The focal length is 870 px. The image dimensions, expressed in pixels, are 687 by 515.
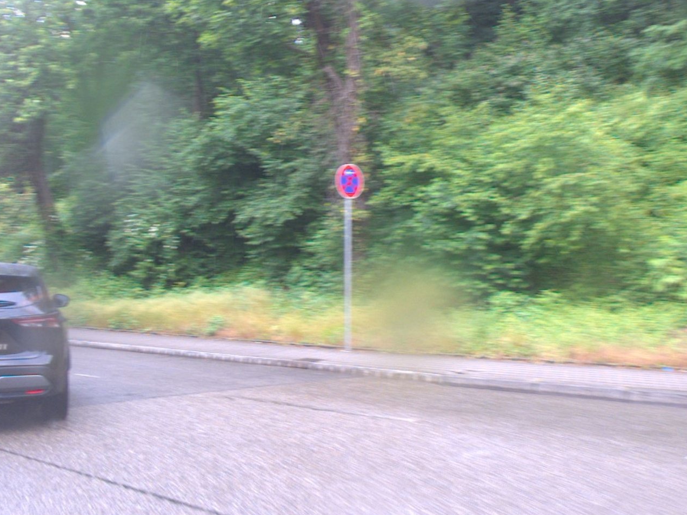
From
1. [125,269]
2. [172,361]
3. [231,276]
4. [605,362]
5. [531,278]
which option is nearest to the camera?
[605,362]

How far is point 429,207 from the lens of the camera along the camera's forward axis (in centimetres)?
1764

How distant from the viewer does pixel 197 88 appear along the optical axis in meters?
34.9

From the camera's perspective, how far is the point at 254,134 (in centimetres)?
2375

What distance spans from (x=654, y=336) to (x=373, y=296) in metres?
8.44

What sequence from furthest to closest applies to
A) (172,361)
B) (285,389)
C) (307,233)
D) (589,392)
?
1. (307,233)
2. (172,361)
3. (285,389)
4. (589,392)

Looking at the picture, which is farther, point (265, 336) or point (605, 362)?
point (265, 336)

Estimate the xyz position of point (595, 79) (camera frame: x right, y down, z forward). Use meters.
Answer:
(8.44, -5.68, 28.67)

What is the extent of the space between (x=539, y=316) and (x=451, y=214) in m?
3.38

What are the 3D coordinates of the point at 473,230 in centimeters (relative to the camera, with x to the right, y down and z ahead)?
(265, -53, 1764)

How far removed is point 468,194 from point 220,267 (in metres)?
11.1

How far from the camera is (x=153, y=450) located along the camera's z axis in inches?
300

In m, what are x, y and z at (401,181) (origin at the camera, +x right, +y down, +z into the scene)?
(1.34, -1.66, 19.99)

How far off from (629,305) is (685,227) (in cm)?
272

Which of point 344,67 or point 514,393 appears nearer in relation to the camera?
point 514,393

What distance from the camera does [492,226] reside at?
1695 centimetres

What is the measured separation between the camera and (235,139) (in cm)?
2415

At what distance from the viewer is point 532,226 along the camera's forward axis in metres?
16.9

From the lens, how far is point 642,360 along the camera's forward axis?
39.7 ft

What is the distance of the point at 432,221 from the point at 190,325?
5986 mm

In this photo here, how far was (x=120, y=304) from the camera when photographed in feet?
73.1

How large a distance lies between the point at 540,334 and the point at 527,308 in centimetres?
199
